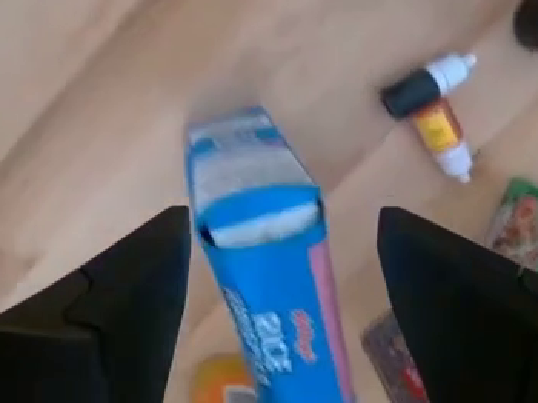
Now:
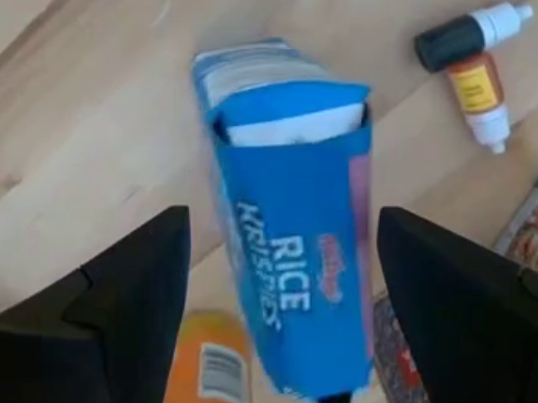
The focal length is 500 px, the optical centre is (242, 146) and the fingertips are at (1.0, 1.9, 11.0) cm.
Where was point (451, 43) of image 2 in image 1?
[410, 95]
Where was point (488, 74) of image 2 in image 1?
[446, 117]
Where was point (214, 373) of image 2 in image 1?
out of view
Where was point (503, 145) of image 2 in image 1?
[468, 175]
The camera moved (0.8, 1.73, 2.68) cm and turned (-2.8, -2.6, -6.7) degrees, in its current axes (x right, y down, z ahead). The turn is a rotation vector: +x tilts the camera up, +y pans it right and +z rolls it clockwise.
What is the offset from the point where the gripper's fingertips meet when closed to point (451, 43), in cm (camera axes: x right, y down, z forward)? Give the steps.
Same point in image 1: (410, 95)
Lens distortion: small
With the camera's turn undone = (410, 95) rotated by (2.8, 2.6, 6.7) degrees = (443, 91)
Disparity in y = 91 − 43 = 48 px
Pixels from centre = 91 − 146 = -55 px
Depth = (focal length × move down − pixels from centre × move ahead) ÷ disparity = (500 × 1.73 − (-55) × 2.68) ÷ 48 = (865 − (-147.4)) ÷ 48 = 1012.4 ÷ 48 = 21.1 cm
Right of the camera = (x − centre x) × depth ÷ focal length = (451 − 242) × 21.1 ÷ 500 = 8.8 cm
Down from the camera = (y − centre y) × depth ÷ focal length = (43 − 146) × 21.1 ÷ 500 = -4.3 cm
Offset = (right, down, depth) − fingertips = (8.8, -4.3, 21.1) − (1.0, 1.9, 11.0) = (7.8, -6.2, 10.1) cm
Between the fingers? no
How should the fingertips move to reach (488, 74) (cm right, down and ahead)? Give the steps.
Same point in image 1: (446, 117)
Lens distortion: small
With the camera's turn undone = (446, 117) rotated by (2.8, 2.6, 6.7) degrees = (477, 118)
Disparity in y = 118 − 74 = 44 px
Pixels from centre = 118 − 146 = -28 px
Depth = (focal length × move down − pixels from centre × move ahead) ÷ disparity = (500 × 1.73 − (-28) × 2.68) ÷ 44 = (865 − (-75.04)) ÷ 44 = 940.04 ÷ 44 = 21.4 cm
Right of the camera = (x − centre x) × depth ÷ focal length = (488 − 242) × 21.4 ÷ 500 = 10.5 cm
Down from the camera = (y − centre y) × depth ÷ focal length = (74 − 146) × 21.4 ÷ 500 = -3.1 cm
Offset = (right, down, depth) − fingertips = (10.5, -3.1, 21.4) − (1.0, 1.9, 11.0) = (9.5, -5.0, 10.4) cm
Between the fingers? no
